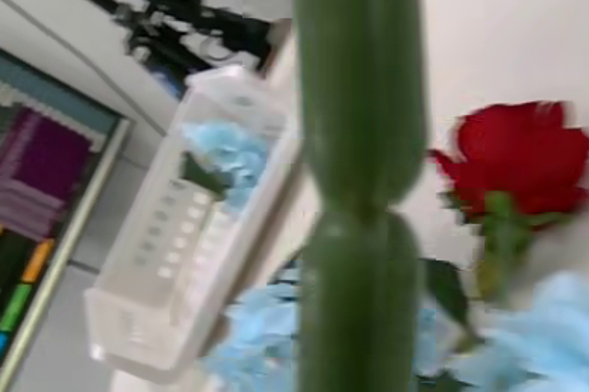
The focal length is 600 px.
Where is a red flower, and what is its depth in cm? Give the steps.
Position in the image: (533, 155)
Edge pixels: (509, 105), (514, 201)
Span in pixels = √((514 − 509)² + (201 − 105)²) = 96 px
Physical span ≈ 5.0 cm
Depth = focal length × physical span ÷ span in pixels = 600 × 5.0 ÷ 96 = 31.2 cm
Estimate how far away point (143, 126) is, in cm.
228.4
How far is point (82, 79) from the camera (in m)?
2.14
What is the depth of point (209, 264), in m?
0.82
